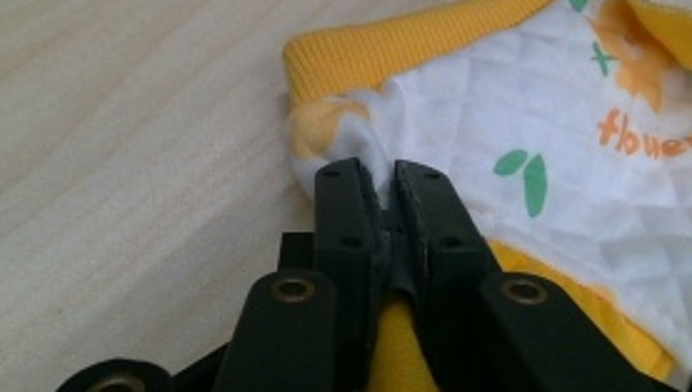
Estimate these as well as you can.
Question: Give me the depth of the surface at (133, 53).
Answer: about 13.2 cm

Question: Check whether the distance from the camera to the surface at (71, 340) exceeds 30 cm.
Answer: nope

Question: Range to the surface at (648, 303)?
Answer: about 9.3 cm

